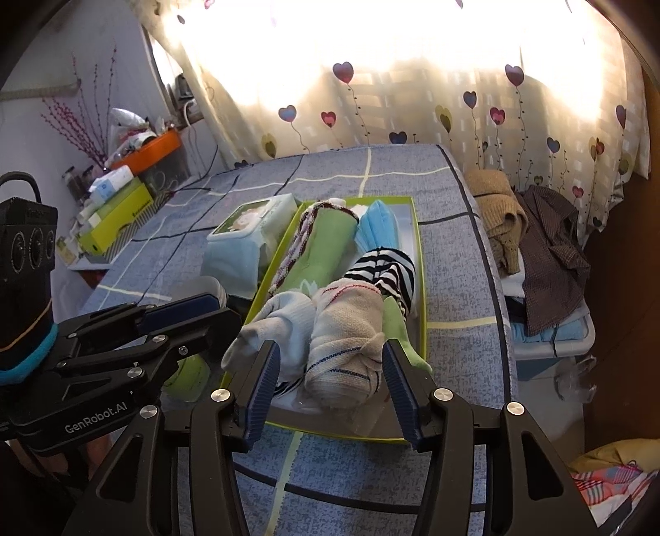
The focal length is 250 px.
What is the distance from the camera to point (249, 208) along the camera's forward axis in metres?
0.305

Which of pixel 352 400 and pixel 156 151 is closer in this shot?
pixel 352 400

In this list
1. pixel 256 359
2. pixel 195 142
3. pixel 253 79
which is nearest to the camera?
pixel 256 359

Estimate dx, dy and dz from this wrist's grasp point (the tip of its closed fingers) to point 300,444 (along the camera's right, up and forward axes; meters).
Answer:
(-0.023, -0.090, 0.037)

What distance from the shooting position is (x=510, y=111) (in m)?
0.432

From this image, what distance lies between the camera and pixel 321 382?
0.131 metres

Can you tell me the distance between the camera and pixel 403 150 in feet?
1.627

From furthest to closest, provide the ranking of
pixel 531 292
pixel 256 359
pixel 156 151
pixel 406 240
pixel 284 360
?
pixel 156 151
pixel 531 292
pixel 406 240
pixel 284 360
pixel 256 359

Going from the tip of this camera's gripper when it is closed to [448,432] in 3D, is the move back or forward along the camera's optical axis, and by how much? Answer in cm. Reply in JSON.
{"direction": "back", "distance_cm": 7.1}

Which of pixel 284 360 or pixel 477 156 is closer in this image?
pixel 284 360

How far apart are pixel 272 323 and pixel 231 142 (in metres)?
0.668

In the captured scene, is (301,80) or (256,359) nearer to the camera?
(256,359)

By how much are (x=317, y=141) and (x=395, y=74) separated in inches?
10.88

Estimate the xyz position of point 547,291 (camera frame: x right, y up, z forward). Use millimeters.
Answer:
(532, -28, 447)

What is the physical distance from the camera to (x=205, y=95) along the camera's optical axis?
1.622ft

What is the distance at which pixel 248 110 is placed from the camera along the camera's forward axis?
56.4cm

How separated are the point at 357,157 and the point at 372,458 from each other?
0.545 metres

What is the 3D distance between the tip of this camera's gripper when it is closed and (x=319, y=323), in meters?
0.028

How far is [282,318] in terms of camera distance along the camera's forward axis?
17.1 centimetres

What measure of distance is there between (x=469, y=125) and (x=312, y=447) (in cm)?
69.8

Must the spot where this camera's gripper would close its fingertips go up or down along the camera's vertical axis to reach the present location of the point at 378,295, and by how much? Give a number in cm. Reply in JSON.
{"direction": "up", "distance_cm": 2.6}

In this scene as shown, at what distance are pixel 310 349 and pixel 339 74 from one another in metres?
0.674

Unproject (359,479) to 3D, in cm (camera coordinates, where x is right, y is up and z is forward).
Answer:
(2.2, -14.2, 13.9)

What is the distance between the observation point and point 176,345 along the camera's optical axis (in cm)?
10.5

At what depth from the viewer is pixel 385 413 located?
153 millimetres

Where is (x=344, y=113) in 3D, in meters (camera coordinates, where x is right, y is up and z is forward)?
(0.041, 0.454, 0.583)

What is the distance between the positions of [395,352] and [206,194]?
0.639 metres
